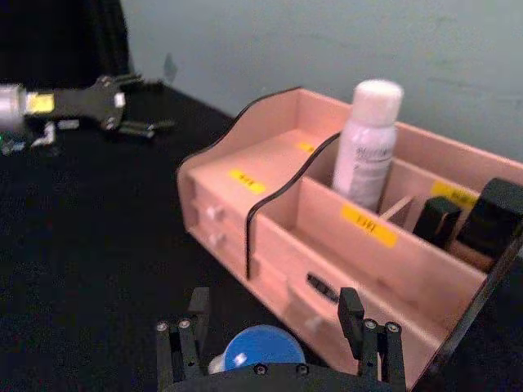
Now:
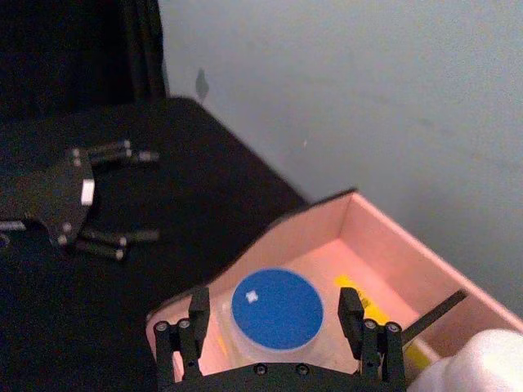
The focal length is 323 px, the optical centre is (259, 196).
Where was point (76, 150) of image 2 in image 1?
[105, 77]
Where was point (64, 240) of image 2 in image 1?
[111, 126]
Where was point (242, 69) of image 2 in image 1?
[205, 44]
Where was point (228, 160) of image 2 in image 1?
[203, 119]
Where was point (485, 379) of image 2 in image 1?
[362, 91]
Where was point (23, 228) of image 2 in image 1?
[77, 126]
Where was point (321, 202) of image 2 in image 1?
[280, 92]
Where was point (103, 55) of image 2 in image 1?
[75, 54]
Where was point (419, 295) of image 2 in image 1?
hidden
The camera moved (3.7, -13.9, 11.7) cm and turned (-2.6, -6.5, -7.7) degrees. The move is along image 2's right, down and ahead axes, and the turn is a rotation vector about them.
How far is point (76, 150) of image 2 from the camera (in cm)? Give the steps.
In image 1: (105, 77)
Lens distortion: small
Without the rotation = (105, 77) rotated by (2.6, 6.5, 7.7) degrees = (163, 49)
Shift in y = 49 - 150 = -101 px
Pixels from centre = 49 - 196 = -147 px
Depth = (focal length × move down - pixels from centre × move ahead) / shift = (323 × (-13.9) - (-147) × 11.7) / (-101) = (-4489.7 - (-1719.9)) / (-101) = -2769.8 / (-101) = 27.4 cm
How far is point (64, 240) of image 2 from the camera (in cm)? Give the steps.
In image 1: (111, 126)
Lens distortion: small
Without the rotation = (111, 126) rotated by (2.6, 6.5, 7.7) degrees = (163, 98)
Shift in y = 98 - 240 = -142 px
Pixels from centre = 98 - 196 = -98 px
Depth = (focal length × move down - pixels from centre × move ahead) / shift = (323 × (-13.9) - (-98) × 11.7) / (-142) = (-4489.7 - (-1146.6)) / (-142) = -3343.1 / (-142) = 23.5 cm
